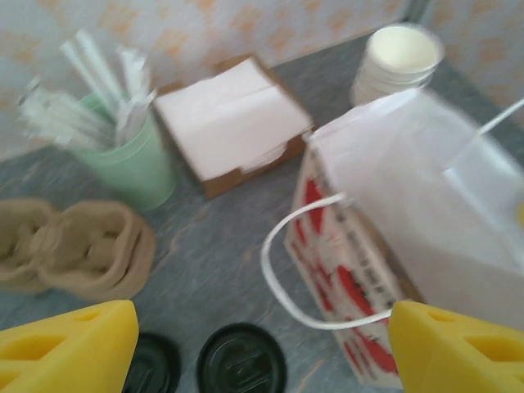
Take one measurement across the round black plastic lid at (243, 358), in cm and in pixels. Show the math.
True size ≈ 8.2 cm
Opposite edges: (199, 358), (284, 358)
Apparent size = 284 − 199 = 85 px
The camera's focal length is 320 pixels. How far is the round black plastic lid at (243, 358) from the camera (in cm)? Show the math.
Depth = focal length × true size ÷ apparent size = 320 × 8.2 ÷ 85 = 30.9 cm
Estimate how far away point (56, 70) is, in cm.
50.2
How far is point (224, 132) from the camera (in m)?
0.529
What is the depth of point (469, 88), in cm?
63.7
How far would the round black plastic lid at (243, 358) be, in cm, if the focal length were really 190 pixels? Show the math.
Depth = focal length × true size ÷ apparent size = 190 × 8.2 ÷ 85 = 18.3 cm
